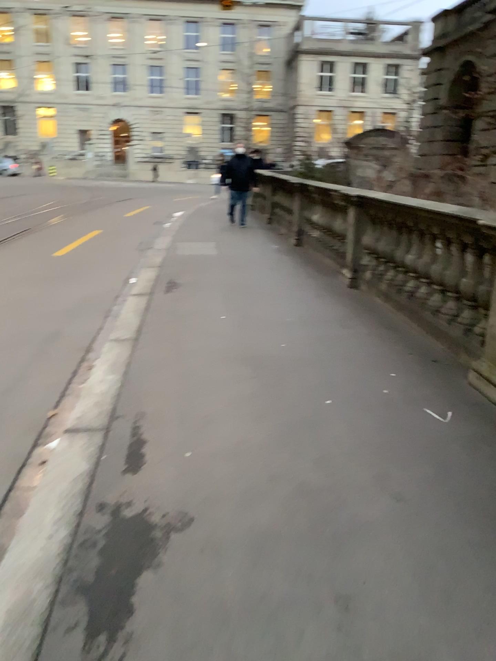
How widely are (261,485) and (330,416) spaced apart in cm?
81

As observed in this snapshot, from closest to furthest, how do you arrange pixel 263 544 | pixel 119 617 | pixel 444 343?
pixel 119 617, pixel 263 544, pixel 444 343

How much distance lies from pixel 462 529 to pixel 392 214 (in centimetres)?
328

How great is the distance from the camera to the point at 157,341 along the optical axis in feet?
14.4

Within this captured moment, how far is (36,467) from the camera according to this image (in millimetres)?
2764

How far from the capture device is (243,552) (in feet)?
6.83

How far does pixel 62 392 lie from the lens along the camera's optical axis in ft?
12.1

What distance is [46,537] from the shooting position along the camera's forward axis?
2.18 metres

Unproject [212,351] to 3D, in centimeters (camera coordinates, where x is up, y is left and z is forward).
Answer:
(-21, 27, 417)

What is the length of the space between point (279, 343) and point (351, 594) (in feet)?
8.39

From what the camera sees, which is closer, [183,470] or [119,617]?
[119,617]

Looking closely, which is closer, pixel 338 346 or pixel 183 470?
pixel 183 470

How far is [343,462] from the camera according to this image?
2.68m

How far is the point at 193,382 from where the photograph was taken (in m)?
3.64

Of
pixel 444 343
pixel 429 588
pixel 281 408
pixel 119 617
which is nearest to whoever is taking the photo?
pixel 119 617

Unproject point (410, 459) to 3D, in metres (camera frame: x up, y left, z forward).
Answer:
(-0.67, -0.81, 2.69)

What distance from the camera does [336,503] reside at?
2.36m

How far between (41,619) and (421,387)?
2571 mm

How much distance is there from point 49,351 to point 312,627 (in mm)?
3276

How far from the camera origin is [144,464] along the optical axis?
267 cm

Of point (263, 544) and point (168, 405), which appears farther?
point (168, 405)

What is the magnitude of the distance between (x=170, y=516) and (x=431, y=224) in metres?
3.20

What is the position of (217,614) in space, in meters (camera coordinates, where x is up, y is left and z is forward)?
(-0.96, 0.10, 1.79)
